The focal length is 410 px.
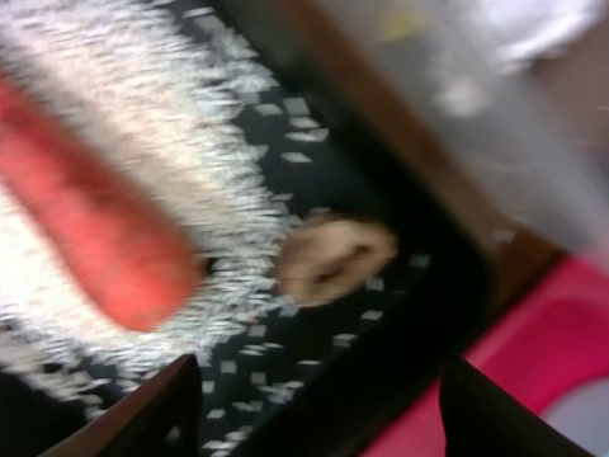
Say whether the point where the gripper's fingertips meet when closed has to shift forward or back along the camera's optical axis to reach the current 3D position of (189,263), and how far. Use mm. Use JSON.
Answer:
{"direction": "forward", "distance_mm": 51}

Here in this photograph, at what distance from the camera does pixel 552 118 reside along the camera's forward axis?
170mm

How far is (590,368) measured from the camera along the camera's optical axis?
0.206 metres

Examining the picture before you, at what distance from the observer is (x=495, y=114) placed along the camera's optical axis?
16.7cm

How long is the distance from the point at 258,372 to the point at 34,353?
0.312 feet

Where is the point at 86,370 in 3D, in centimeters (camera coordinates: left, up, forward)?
(9.5, -6.2, 18.3)

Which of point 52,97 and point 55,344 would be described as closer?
point 52,97

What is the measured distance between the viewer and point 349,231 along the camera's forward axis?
147mm

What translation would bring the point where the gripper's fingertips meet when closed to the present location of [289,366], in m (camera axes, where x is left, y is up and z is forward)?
(0.010, -0.030, 0.096)

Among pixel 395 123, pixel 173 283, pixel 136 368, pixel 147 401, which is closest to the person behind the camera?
pixel 147 401

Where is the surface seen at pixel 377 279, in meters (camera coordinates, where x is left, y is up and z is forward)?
(-0.033, -0.023, 0.183)

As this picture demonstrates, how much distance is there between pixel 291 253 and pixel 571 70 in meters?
0.139

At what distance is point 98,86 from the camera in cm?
15.3

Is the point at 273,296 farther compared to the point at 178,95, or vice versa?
the point at 273,296

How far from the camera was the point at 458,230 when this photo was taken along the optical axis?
0.592 feet

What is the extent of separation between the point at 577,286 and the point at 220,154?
0.177 metres

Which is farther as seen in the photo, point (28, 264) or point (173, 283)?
point (28, 264)

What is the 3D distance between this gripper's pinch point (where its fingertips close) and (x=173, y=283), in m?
0.066

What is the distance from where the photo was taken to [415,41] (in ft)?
0.513

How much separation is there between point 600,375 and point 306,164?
0.191 metres

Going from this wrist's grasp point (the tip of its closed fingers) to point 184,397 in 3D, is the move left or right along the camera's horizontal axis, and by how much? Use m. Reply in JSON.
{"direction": "left", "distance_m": 0.028}

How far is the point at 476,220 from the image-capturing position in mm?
180

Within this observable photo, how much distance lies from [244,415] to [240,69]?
15.4 centimetres

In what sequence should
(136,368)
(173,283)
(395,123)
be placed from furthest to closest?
(136,368), (395,123), (173,283)

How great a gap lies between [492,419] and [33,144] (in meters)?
0.145

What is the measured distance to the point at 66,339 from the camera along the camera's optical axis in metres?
0.178

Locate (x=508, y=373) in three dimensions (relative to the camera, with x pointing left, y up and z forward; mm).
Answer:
(-103, -74, 202)
